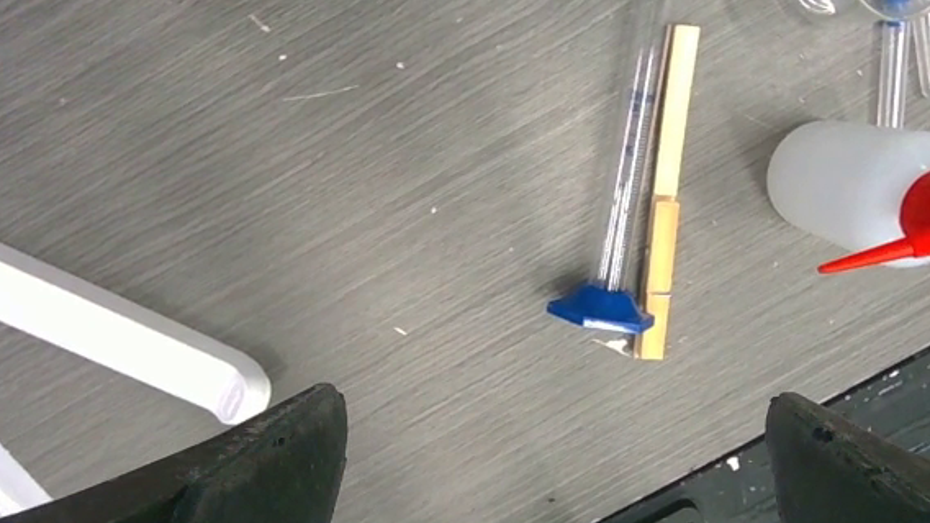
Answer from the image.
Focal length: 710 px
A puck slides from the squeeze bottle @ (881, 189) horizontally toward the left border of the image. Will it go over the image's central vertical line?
yes

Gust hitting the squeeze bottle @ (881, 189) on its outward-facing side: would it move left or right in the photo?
left

